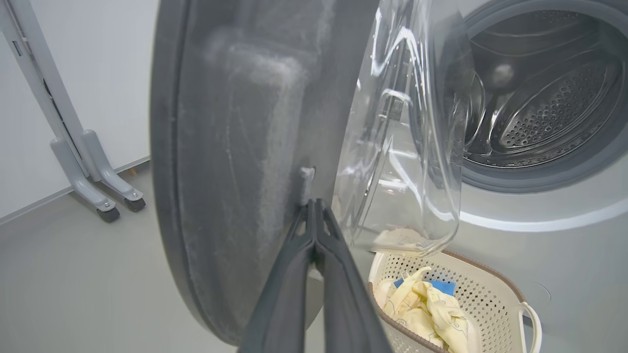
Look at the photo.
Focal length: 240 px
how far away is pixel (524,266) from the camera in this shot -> roughly 473mm
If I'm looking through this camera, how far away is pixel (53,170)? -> roughly 414mm
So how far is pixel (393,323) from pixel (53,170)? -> roughly 657mm
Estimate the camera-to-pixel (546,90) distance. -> roughly 367mm
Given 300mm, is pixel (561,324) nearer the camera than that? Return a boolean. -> false
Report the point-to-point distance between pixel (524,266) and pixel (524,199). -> roughly 151mm
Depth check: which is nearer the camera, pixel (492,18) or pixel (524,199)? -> pixel (492,18)
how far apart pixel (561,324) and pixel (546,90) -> roughly 499mm
